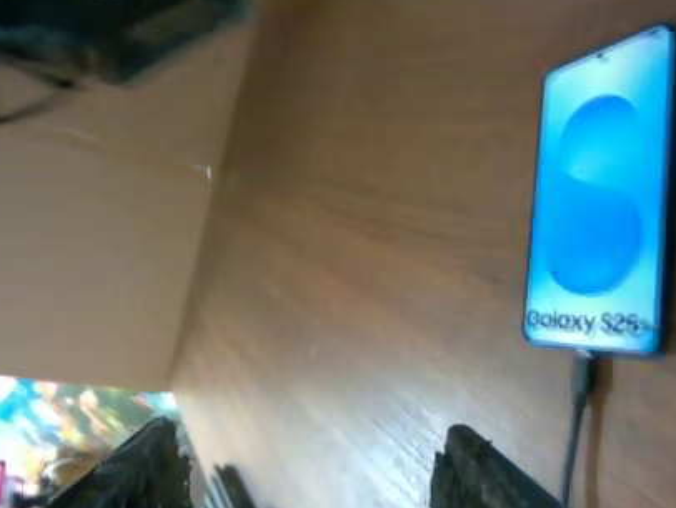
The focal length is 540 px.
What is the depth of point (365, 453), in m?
0.41
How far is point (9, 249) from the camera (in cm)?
80.7
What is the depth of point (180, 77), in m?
0.87
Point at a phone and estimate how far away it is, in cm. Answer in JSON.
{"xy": [606, 137], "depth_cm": 27.2}
